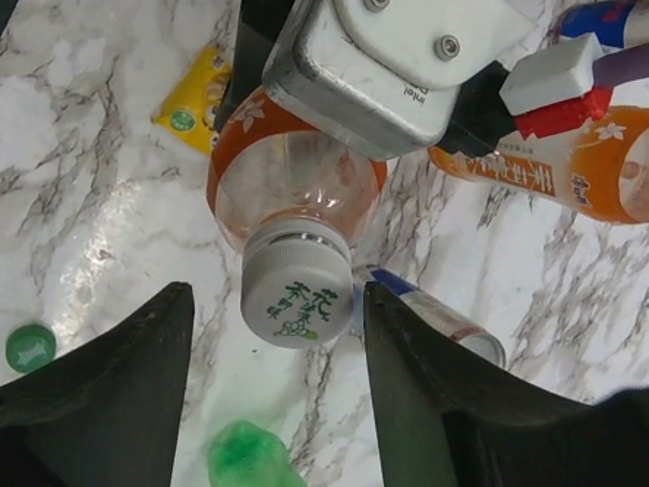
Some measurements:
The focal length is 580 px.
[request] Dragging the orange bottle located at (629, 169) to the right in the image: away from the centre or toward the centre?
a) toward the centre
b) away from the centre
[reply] b)
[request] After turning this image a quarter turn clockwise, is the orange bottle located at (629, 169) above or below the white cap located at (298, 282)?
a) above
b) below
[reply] b)
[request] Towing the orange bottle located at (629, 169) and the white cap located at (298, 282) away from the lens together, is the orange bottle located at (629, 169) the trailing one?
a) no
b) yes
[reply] a)
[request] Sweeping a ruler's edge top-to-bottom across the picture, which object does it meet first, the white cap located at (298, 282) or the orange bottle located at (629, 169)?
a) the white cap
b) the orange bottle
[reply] b)
